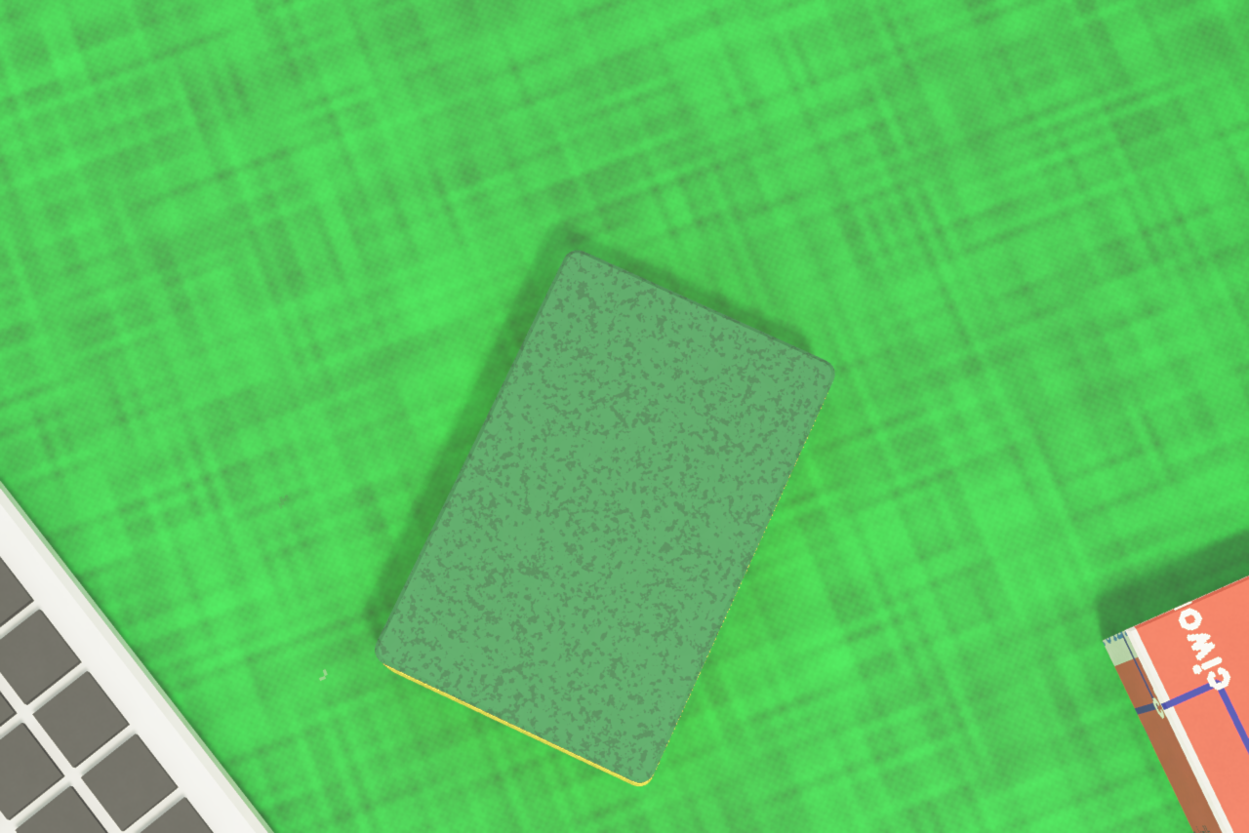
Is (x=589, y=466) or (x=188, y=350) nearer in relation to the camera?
(x=589, y=466)

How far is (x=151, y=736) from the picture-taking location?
512 mm

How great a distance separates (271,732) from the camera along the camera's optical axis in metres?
0.526

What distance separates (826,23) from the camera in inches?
22.16

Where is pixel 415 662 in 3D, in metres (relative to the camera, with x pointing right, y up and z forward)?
(-0.048, -0.057, 0.502)

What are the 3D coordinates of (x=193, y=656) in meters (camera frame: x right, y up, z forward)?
(-0.105, -0.059, 0.530)

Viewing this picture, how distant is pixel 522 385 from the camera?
0.516m

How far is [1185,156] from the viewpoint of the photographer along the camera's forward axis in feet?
1.824

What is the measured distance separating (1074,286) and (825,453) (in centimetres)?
7.7

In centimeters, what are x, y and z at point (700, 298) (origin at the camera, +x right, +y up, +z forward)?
(1.9, 3.0, 54.8)

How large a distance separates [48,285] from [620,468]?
15.6 centimetres

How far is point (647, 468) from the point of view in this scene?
20.15 inches

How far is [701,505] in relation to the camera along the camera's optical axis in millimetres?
510

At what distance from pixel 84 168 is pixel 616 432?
15.7cm

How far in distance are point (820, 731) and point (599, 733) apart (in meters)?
0.060

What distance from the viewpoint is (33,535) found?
523 millimetres

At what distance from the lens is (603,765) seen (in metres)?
0.498

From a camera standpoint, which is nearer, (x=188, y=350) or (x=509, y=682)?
(x=509, y=682)

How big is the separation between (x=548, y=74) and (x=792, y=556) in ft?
0.457

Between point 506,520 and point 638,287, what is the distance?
6.5 centimetres
